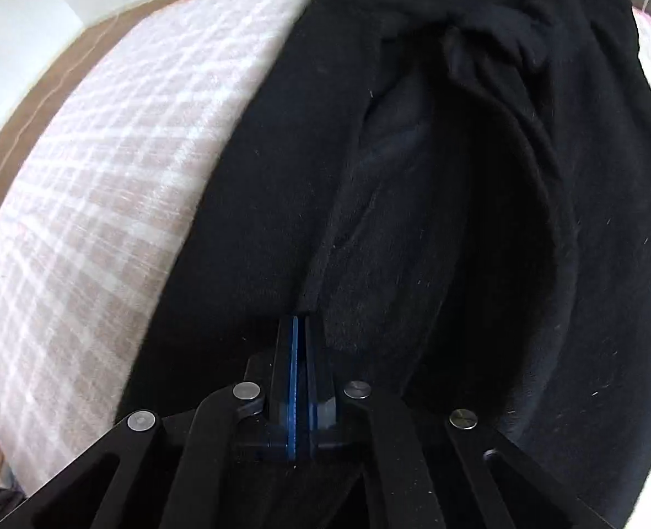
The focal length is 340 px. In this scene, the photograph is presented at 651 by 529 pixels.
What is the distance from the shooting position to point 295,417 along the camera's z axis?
0.07 m

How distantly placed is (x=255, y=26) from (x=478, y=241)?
0.912 feet

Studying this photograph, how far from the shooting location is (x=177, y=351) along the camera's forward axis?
13.0 centimetres

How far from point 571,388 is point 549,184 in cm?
7.4

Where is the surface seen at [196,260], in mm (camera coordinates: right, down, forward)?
(-57, -1, 143)

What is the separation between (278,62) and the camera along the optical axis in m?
0.18

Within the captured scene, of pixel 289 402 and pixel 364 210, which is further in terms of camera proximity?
pixel 364 210

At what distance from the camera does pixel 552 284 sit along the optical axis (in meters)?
0.09

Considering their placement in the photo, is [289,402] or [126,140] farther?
[126,140]

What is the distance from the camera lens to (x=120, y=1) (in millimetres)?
1321

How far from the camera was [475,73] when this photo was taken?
13.8 centimetres

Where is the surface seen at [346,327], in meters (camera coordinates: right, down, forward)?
(0.008, 0.022, 0.119)

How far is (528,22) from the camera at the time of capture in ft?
0.45

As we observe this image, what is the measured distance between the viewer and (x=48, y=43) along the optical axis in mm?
1377

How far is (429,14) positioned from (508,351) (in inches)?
7.58

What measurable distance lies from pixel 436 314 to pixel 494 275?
0.082 ft

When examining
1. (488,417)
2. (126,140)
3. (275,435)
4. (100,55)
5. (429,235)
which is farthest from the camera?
(100,55)

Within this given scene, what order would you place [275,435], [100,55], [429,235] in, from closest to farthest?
[275,435] → [429,235] → [100,55]

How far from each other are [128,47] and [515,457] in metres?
0.59

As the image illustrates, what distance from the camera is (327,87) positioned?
0.16m

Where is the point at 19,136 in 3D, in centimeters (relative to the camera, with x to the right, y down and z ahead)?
(-154.3, -60.7, 109.1)

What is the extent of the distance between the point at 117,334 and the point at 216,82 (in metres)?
0.20

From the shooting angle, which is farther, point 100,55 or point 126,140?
point 100,55
